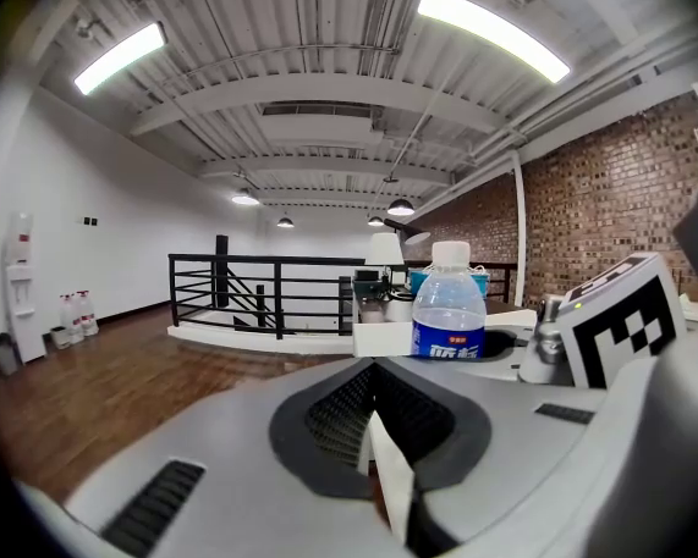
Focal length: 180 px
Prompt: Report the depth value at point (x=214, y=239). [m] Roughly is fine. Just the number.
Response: 3.6

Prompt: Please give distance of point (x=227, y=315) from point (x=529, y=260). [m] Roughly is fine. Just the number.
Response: 4.4

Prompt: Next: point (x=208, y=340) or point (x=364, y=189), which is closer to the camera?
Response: point (x=208, y=340)

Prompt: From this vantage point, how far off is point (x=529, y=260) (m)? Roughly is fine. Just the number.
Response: 1.6

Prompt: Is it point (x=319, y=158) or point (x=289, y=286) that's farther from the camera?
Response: point (x=289, y=286)

